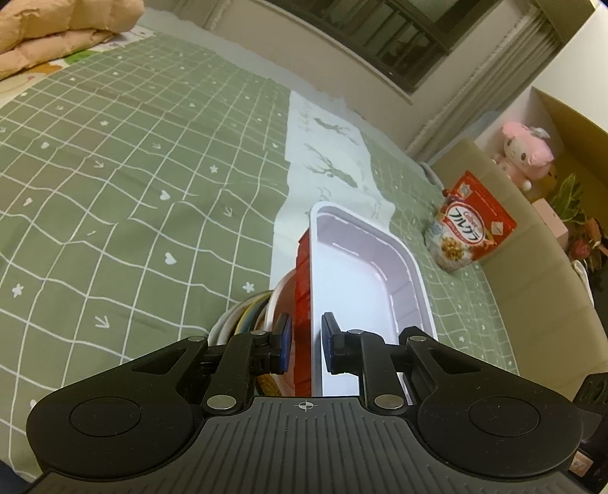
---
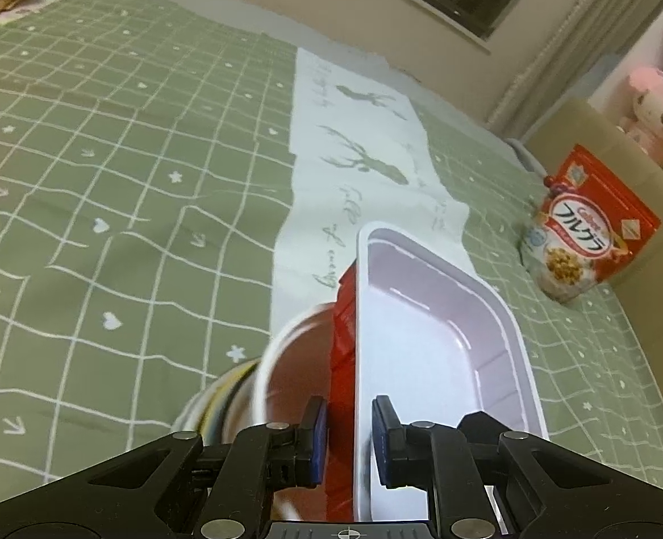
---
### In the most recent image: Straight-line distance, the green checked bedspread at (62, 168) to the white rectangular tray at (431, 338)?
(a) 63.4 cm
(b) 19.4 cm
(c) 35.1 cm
(c) 35.1 cm

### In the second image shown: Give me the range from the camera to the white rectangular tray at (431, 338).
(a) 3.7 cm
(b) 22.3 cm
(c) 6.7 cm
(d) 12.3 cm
(b) 22.3 cm

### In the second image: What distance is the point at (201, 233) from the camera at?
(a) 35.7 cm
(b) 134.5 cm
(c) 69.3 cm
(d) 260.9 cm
(a) 35.7 cm

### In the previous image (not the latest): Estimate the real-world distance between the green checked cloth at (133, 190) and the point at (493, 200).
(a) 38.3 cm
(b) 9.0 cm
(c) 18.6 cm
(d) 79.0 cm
(d) 79.0 cm

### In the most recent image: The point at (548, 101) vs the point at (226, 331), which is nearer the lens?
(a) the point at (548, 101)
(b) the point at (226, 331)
(b) the point at (226, 331)

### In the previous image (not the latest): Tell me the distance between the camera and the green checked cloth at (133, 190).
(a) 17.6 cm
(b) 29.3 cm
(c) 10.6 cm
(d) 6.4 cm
(b) 29.3 cm

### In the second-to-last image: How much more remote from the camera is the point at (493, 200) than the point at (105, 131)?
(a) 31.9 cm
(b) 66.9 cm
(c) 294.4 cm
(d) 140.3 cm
(a) 31.9 cm

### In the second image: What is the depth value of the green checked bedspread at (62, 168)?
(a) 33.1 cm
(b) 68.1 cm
(a) 33.1 cm

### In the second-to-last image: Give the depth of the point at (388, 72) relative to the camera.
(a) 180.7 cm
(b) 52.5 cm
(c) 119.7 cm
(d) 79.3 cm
(a) 180.7 cm

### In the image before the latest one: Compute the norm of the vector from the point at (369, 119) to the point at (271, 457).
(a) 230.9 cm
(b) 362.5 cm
(a) 230.9 cm

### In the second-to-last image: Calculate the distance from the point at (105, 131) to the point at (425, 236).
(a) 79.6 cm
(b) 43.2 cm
(a) 79.6 cm

